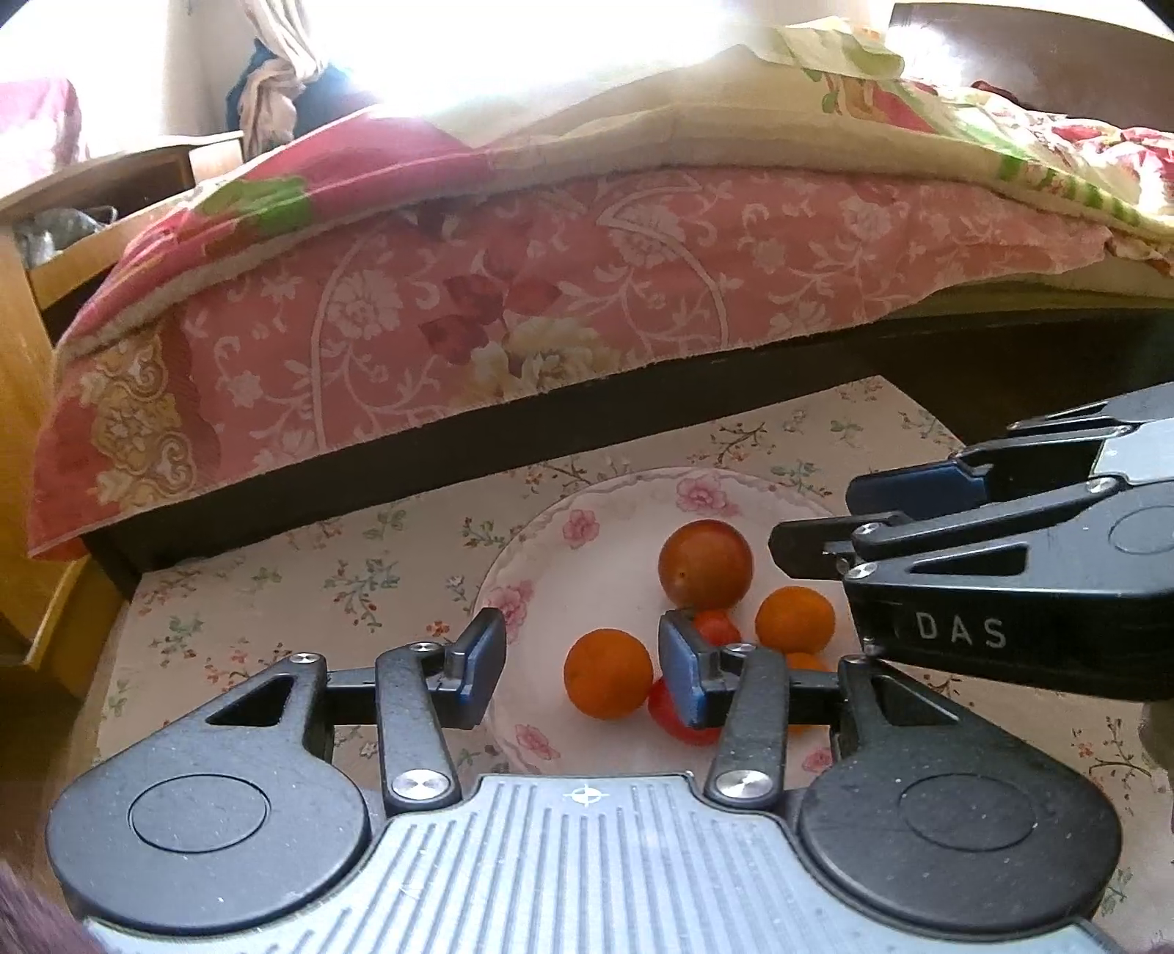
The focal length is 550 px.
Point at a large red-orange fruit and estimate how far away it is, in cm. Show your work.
Position in the image: (703, 563)
Edges: (657, 566), (753, 566)
Apparent size = 753 - 657 = 96 px
Physical size ~ 4.2 cm
Distance = focal length * physical size / apparent size = 550 * 4.2 / 96 = 24.1 cm
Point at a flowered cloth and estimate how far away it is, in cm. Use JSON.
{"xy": [295, 588], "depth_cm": 28.4}
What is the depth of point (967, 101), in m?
0.52
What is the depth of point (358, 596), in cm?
27.8
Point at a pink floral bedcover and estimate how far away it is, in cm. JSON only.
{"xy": [515, 295], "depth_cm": 28.7}
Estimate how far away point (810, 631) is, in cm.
20.5
